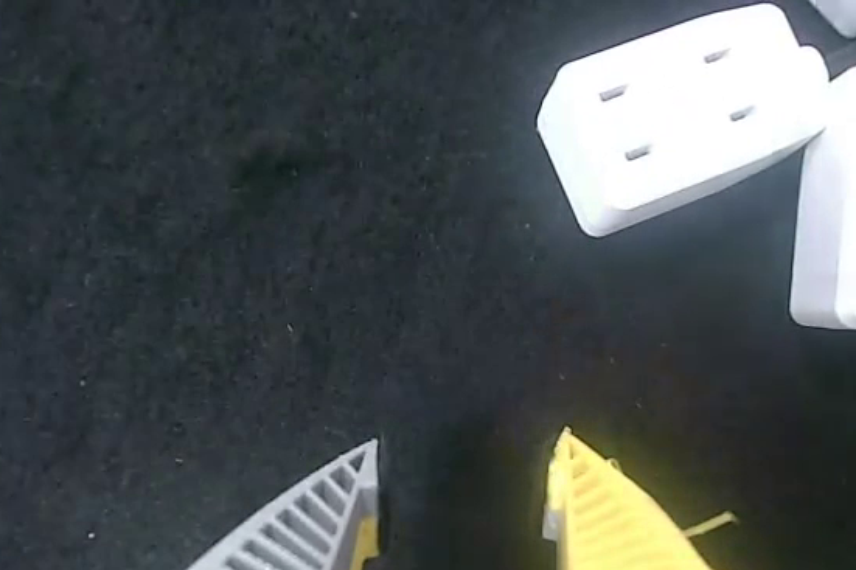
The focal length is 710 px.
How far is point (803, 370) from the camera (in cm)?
14.5
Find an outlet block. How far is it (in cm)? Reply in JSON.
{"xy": [684, 114], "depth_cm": 12.7}
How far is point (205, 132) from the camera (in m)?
0.147
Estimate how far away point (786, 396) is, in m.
0.145
